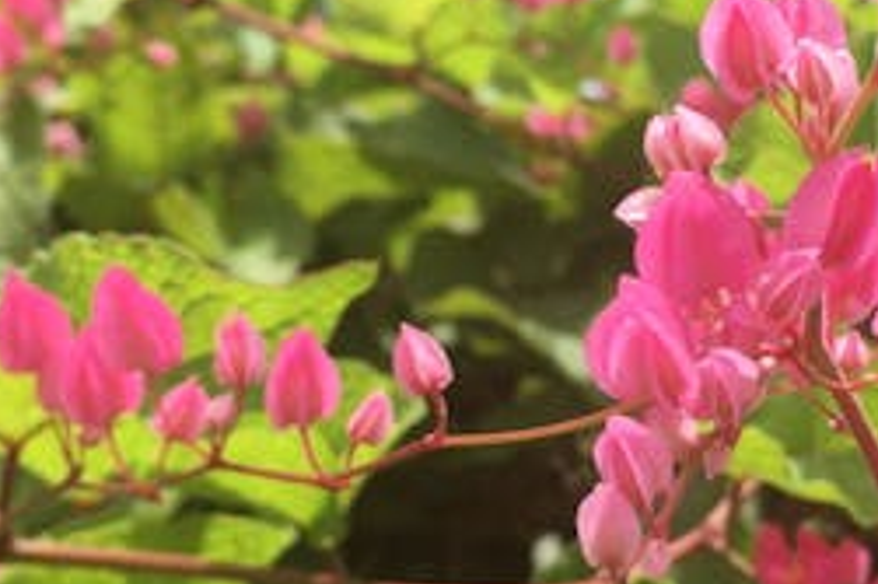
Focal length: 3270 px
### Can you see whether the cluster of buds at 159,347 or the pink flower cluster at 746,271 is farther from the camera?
the cluster of buds

